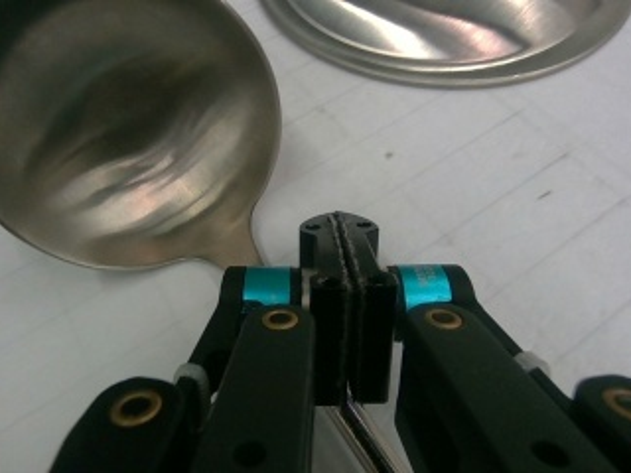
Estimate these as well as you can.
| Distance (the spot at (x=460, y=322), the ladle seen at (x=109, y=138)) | 8.5cm. |
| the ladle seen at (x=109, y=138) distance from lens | 9.8cm. |
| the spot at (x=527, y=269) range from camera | 11.2cm. |
